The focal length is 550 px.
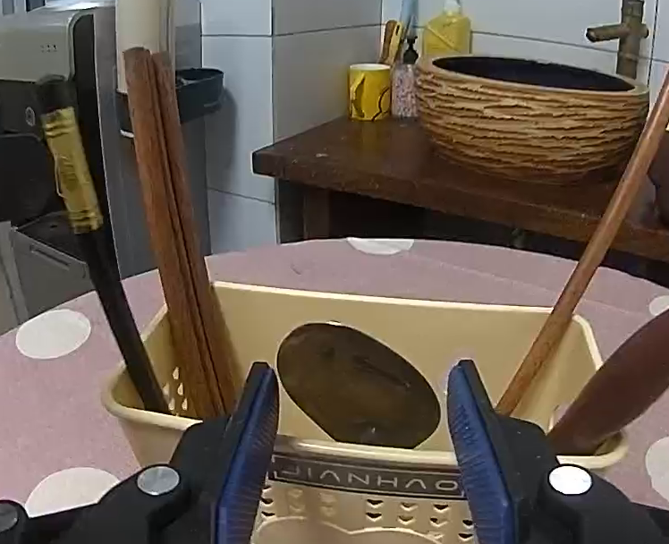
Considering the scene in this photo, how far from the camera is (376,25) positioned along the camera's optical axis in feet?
3.67

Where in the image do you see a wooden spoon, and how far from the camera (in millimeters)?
(593,249), 171 millimeters

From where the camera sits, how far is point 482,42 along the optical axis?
3.412 ft

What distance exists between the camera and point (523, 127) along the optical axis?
26.59 inches

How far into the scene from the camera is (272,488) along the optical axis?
14.3 cm

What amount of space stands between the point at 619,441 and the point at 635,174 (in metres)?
0.09

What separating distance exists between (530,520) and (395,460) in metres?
0.06

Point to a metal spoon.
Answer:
[356,385]

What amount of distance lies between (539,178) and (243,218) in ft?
1.83

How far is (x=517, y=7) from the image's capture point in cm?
97.2

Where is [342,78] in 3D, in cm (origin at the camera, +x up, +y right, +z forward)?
(38.6, 1.5, 105.5)

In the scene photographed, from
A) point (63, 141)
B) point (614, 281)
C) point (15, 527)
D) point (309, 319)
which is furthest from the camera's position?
point (614, 281)

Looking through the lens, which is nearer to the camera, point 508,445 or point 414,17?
point 508,445

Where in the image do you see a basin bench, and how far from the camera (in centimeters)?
[451, 178], 76.1 centimeters

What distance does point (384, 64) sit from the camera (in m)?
1.06

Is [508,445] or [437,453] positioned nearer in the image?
[508,445]

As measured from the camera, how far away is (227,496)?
8.0cm

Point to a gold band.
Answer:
[71,169]

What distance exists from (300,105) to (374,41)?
0.30 meters

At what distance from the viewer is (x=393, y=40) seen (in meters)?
1.07

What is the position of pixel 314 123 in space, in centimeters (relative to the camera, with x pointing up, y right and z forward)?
(28.1, -3.9, 101.5)
